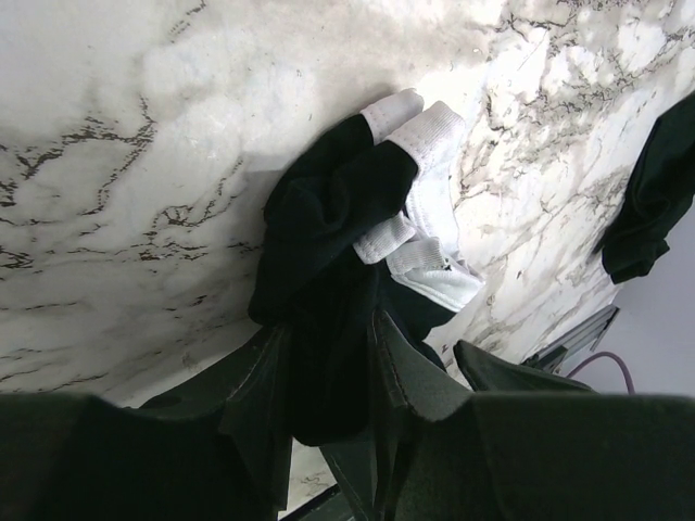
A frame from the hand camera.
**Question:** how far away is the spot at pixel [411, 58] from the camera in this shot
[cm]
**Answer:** ~12.9 cm

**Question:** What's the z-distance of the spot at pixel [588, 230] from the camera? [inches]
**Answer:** ~14.4 in

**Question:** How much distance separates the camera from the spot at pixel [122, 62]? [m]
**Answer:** ~0.081 m

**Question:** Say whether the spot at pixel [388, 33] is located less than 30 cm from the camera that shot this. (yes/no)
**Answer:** yes

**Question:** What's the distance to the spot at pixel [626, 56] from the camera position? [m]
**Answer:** ~0.232 m

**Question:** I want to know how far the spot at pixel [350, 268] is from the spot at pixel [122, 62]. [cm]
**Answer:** ~8.0 cm

